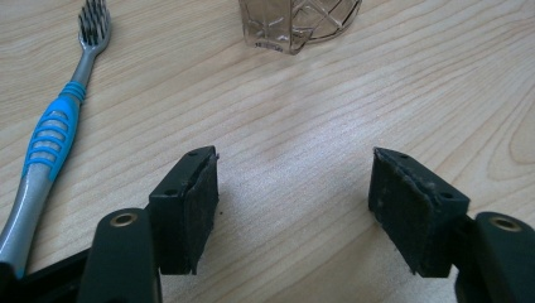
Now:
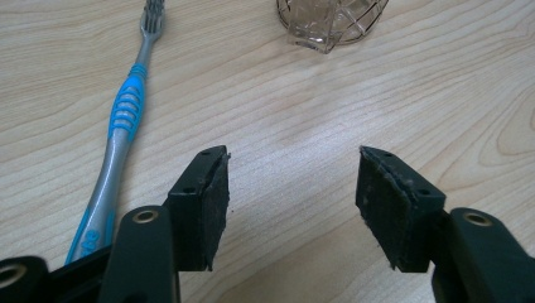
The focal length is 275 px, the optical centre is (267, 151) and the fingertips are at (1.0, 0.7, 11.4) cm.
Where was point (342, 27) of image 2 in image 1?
[313, 22]
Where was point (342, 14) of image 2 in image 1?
[310, 6]
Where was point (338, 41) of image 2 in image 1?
[310, 38]
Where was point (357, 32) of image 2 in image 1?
[333, 26]
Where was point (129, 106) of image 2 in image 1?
[52, 135]
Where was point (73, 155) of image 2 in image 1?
out of view
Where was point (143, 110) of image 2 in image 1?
[73, 138]
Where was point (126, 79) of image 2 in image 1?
[52, 102]
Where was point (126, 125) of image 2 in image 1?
[47, 159]
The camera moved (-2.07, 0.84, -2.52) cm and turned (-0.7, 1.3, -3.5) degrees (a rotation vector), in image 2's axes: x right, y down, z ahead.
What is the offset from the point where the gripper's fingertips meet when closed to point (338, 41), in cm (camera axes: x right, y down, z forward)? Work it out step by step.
Match in image 1: (310, 38)
Lens distortion: small
Without the rotation = (310, 38) rotated by (0.7, -1.3, 3.5) degrees = (311, 37)
Parallax in x = 311 - 338 = -27 px
Pixels from centre = 311 - 267 = 44 px
Depth = (focal length × move right - pixels from centre × move ahead) / parallax = (275 × (-2.07) - 44 × (-2.52)) / (-27) = (-569.25 - (-110.88)) / (-27) = -458.37 / (-27) = 17.0 cm
Right of the camera = (x - centre x) × depth / focal length = (338 - 267) × 17.0 / 275 = 4.4 cm
Down from the camera = (y - centre y) × depth / focal length = (41 - 151) × 17.0 / 275 = -6.8 cm
From the fingertips = (right, down, depth) - fingertips = (4.4, -6.8, 17.0) - (1.0, 0.7, 11.4) = (3.4, -7.5, 5.6) cm
Is that point where the fingertips would close? no
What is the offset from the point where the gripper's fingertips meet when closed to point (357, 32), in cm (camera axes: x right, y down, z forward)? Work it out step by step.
Match in image 1: (333, 26)
Lens distortion: small
Without the rotation = (333, 26) rotated by (0.7, -1.3, 3.5) degrees = (334, 27)
Parallax in x = 334 - 357 = -23 px
Pixels from centre = 334 - 267 = 67 px
Depth = (focal length × move right - pixels from centre × move ahead) / parallax = (275 × (-2.07) - 67 × (-2.52)) / (-23) = (-569.25 - (-168.84)) / (-23) = -400.41 / (-23) = 17.4 cm
Right of the camera = (x - centre x) × depth / focal length = (357 - 267) × 17.4 / 275 = 5.7 cm
Down from the camera = (y - centre y) × depth / focal length = (32 - 151) × 17.4 / 275 = -7.5 cm
From the fingertips = (right, down, depth) - fingertips = (5.7, -7.5, 17.4) - (1.0, 0.7, 11.4) = (4.7, -8.2, 6.0) cm
Is that point where the fingertips would close? no
